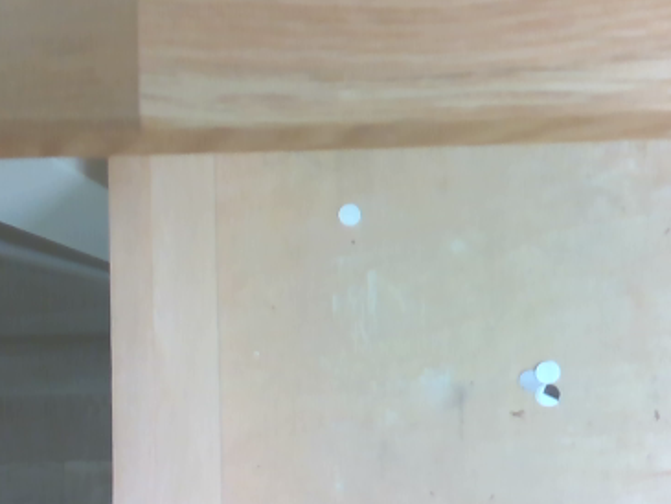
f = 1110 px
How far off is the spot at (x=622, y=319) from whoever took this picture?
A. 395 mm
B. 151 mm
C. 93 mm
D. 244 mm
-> A
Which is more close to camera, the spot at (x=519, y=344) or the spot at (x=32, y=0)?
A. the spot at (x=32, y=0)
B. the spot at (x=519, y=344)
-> A
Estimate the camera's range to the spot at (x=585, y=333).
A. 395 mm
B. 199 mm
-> A
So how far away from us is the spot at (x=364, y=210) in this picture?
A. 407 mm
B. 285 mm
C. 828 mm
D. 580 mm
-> A
